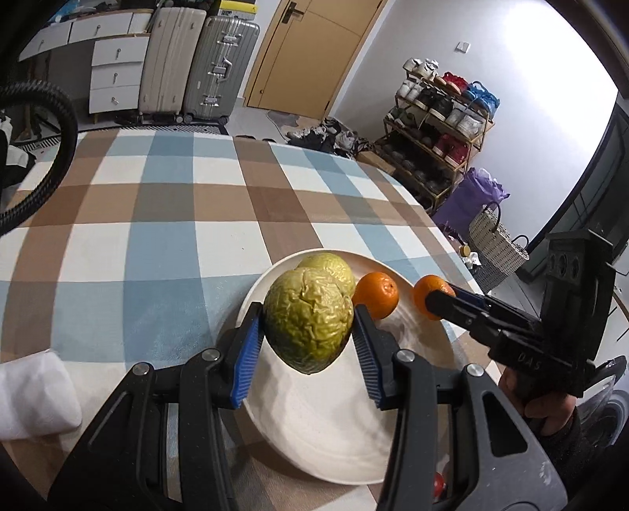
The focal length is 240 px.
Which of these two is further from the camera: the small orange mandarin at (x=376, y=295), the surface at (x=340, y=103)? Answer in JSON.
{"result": "surface at (x=340, y=103)"}
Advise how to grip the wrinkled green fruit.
Gently, around its middle, without squeezing hard
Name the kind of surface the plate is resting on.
A table with a checked tablecloth
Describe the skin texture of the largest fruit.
Its yellowish-green skin is wrinkled and bumpy.
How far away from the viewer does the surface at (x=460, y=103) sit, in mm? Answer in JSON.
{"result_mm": 1211}
